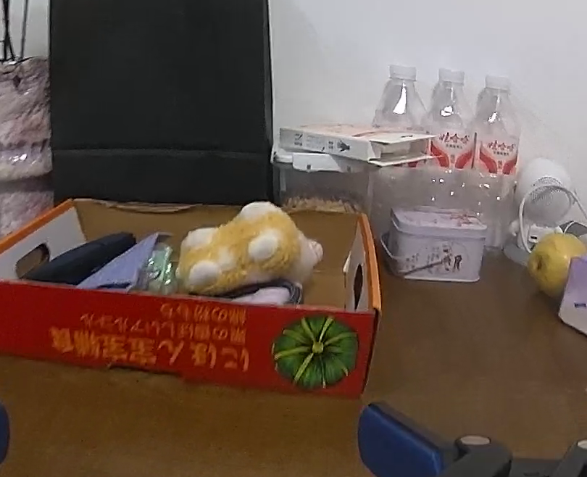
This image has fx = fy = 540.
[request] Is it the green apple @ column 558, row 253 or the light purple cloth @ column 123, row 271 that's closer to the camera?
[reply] That would be the light purple cloth.
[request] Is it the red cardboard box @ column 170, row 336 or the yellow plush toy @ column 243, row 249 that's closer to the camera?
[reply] That would be the red cardboard box.
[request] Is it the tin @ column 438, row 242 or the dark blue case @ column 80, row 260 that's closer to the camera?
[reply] That would be the dark blue case.
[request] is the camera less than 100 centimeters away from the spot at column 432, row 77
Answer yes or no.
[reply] yes
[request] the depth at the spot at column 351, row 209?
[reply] About 59.4 centimeters.
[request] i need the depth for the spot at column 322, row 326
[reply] About 35.2 centimeters from the camera.
